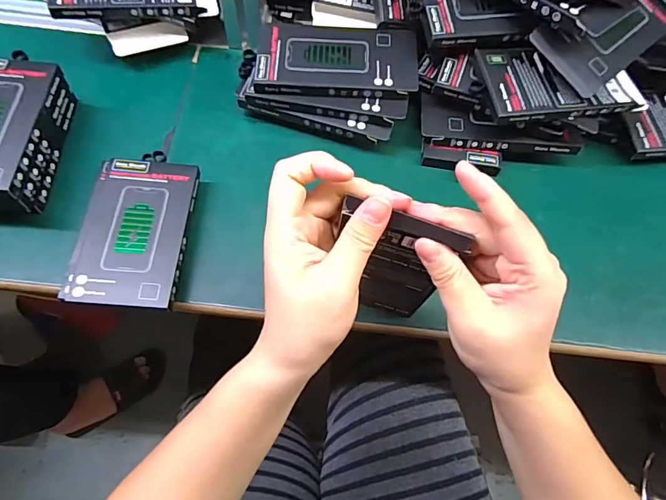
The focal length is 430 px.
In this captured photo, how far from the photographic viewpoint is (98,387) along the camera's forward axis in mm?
910

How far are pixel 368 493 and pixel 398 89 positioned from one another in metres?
0.407

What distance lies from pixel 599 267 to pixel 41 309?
106.7 cm

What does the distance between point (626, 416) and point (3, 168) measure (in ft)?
3.714

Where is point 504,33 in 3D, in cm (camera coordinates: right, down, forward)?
(15.6, -19.6, 39.2)

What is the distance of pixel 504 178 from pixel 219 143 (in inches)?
11.07

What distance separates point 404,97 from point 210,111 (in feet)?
0.640

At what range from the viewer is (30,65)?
1.242 ft

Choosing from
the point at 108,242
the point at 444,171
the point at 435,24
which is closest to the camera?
the point at 108,242

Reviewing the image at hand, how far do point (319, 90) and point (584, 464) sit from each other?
352mm

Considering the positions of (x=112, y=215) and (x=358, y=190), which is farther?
(x=112, y=215)

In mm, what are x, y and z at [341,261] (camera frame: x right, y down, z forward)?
(5, 6, 233)

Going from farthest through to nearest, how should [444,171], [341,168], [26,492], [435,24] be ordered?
[26,492], [444,171], [435,24], [341,168]

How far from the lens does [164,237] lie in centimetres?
34.8

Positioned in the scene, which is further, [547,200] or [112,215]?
[547,200]

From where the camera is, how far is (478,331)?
0.238 metres

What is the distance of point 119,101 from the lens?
1.451ft

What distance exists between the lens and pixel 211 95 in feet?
1.469

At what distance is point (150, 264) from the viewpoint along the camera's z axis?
0.339 metres

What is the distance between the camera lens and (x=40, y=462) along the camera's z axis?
0.910m

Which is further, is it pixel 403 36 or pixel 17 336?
pixel 17 336

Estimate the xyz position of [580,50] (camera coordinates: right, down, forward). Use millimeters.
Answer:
(217, -174, 378)

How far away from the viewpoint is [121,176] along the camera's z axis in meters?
0.369
